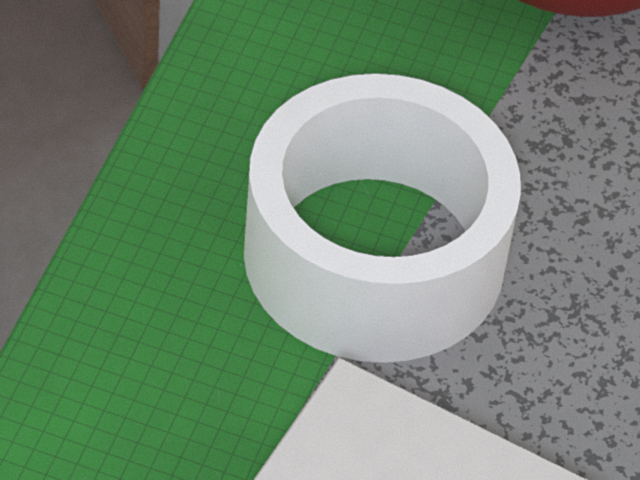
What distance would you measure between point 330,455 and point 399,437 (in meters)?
0.03

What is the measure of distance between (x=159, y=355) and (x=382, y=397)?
0.10m

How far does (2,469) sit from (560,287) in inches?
8.79

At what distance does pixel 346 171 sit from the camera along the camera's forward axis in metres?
0.98

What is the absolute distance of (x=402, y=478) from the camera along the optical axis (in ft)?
2.80

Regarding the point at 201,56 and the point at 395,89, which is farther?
the point at 201,56

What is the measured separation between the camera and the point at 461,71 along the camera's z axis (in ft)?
3.38

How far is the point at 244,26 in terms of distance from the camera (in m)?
1.04

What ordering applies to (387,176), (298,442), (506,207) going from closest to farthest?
1. (298,442)
2. (506,207)
3. (387,176)

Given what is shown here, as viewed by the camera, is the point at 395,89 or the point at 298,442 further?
the point at 395,89

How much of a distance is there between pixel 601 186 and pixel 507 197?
3.20 inches

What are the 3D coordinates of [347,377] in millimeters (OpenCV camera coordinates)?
(10, 48, 879)

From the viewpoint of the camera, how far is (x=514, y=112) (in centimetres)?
101.6

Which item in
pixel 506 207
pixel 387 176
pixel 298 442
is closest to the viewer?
pixel 298 442

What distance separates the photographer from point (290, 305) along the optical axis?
929 millimetres

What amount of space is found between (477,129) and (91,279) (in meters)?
0.15

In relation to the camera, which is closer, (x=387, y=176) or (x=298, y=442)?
(x=298, y=442)

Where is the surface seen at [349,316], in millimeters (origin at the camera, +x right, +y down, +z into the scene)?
(11, 28, 916)

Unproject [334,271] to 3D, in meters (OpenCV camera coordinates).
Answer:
(0.005, 0.011, 0.899)

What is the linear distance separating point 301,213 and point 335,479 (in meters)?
0.15

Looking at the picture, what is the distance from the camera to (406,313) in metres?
0.91

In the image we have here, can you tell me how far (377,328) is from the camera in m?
0.92

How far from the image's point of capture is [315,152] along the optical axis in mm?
963
